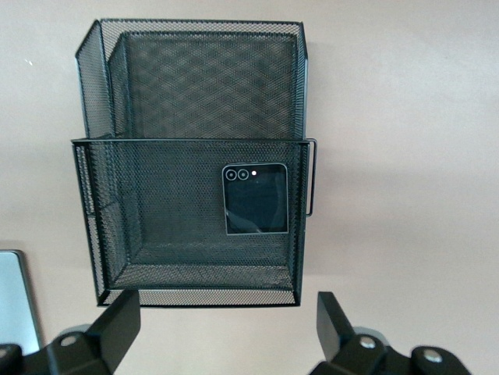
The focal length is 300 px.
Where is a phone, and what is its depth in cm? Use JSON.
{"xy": [255, 187], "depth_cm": 33.4}
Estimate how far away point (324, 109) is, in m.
0.449
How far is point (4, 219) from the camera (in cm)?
49.1
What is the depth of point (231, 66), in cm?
43.0
